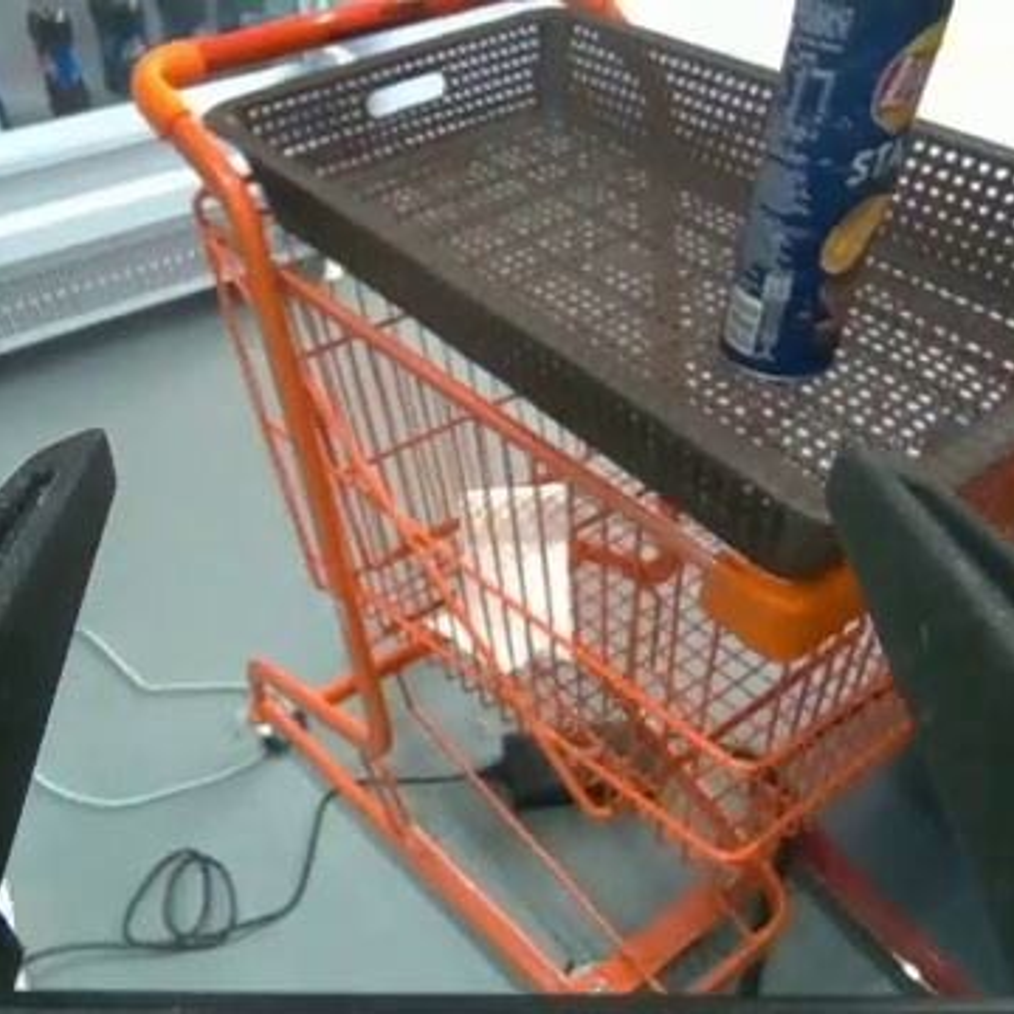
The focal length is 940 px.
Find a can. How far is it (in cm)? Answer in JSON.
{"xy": [863, 46], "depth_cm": 40.4}
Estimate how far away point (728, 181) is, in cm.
68.8
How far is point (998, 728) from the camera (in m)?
0.090
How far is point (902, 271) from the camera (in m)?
0.605
